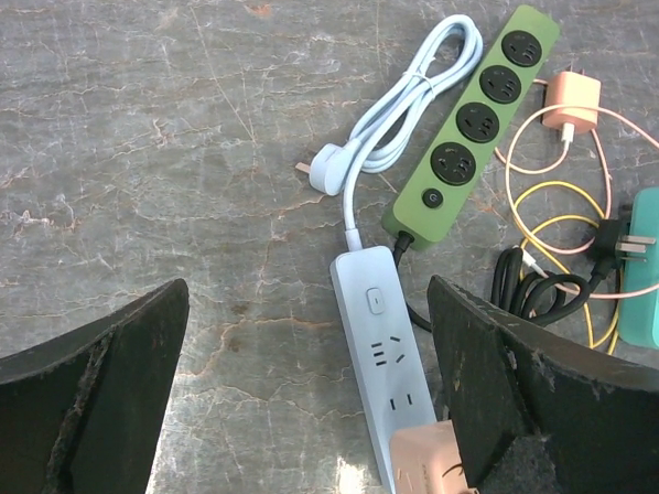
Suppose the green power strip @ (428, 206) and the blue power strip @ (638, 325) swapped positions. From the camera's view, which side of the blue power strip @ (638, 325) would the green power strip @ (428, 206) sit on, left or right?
right
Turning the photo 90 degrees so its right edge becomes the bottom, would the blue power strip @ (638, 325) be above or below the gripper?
below
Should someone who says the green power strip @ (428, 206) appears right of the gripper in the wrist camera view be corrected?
no
